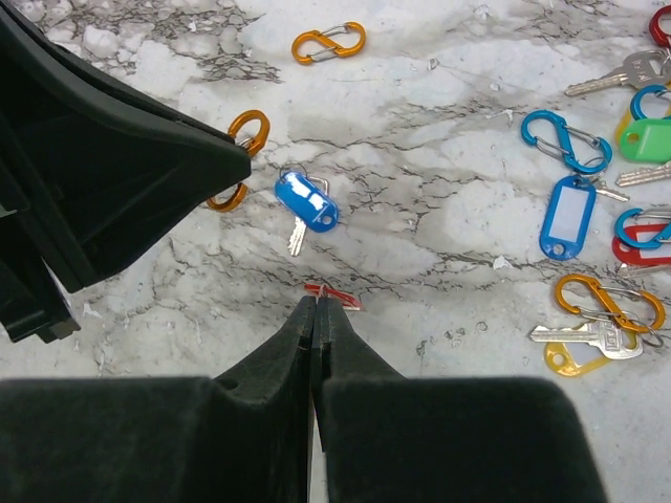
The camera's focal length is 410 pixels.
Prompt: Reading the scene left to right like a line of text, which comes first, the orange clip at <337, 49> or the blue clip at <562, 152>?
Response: The orange clip

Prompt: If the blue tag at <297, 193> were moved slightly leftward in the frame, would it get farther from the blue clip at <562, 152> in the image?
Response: Yes

